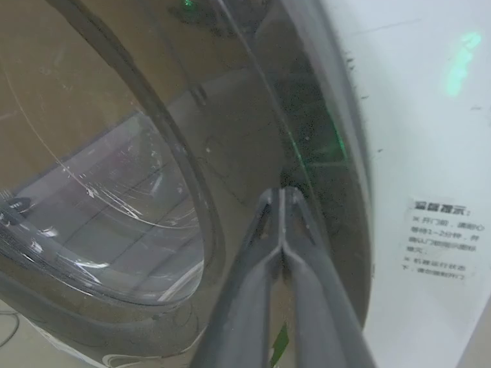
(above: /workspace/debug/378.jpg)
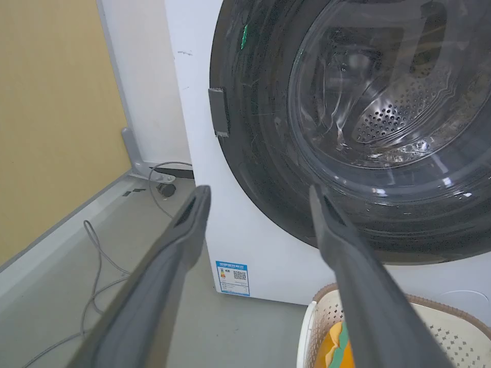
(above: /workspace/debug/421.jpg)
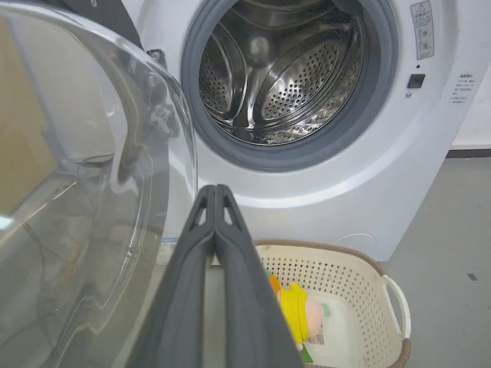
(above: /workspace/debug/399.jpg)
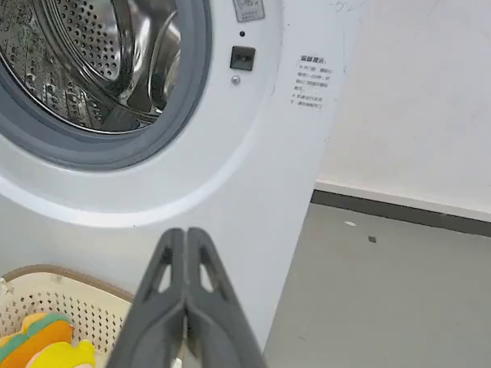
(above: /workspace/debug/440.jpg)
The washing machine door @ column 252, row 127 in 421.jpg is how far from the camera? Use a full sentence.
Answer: The photo places the washing machine door @ column 252, row 127 in 421.jpg at a depth of 34.1 cm.
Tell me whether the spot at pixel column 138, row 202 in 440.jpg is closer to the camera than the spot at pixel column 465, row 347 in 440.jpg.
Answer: yep
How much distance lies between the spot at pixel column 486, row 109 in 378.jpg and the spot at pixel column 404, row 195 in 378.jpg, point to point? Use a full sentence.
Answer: The estimated distance from the spot at pixel column 404, row 195 in 378.jpg to the spot at pixel column 486, row 109 in 378.jpg is 4.8 cm.
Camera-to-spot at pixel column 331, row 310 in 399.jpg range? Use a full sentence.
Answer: Looking through the camera, the spot at pixel column 331, row 310 in 399.jpg is about 60.8 cm away.
